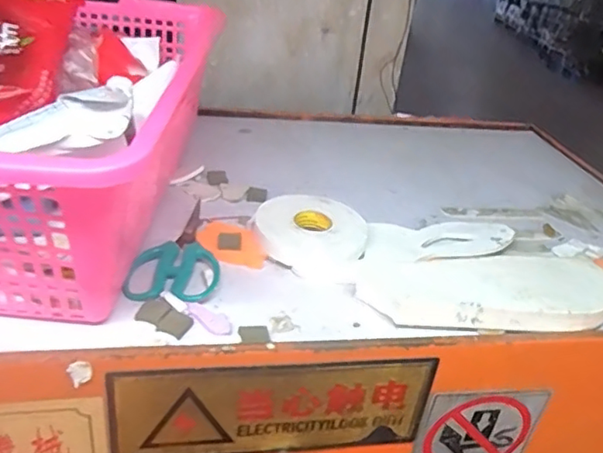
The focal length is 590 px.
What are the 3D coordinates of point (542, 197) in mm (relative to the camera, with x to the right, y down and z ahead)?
(341, -41, 831)

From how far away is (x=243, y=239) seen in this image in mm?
612

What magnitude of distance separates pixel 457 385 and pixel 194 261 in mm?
274

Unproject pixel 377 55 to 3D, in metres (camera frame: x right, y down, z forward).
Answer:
(0.204, -0.456, 1.566)

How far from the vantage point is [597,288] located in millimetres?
565

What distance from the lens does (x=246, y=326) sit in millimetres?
510

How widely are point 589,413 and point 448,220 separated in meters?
0.257

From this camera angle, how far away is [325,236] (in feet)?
2.030

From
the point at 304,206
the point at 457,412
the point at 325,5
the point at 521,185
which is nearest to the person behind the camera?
the point at 457,412

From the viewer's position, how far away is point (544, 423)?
1.944 ft

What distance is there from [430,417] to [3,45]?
1.821ft

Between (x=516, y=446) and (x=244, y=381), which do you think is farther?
(x=516, y=446)

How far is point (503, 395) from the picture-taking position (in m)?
0.558

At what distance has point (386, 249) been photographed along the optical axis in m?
0.623

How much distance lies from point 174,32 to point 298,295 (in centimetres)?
44.6

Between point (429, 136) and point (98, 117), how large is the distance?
0.574 m

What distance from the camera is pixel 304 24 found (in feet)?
5.056

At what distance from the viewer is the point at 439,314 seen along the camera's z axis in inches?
20.99

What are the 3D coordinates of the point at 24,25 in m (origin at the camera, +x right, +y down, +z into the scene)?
(-0.281, -0.204, 0.595)

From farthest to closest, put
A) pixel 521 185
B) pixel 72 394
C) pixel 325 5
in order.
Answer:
1. pixel 325 5
2. pixel 521 185
3. pixel 72 394

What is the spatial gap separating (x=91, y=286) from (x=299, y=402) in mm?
200

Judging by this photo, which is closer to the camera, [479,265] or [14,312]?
[14,312]

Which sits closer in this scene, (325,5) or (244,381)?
(244,381)
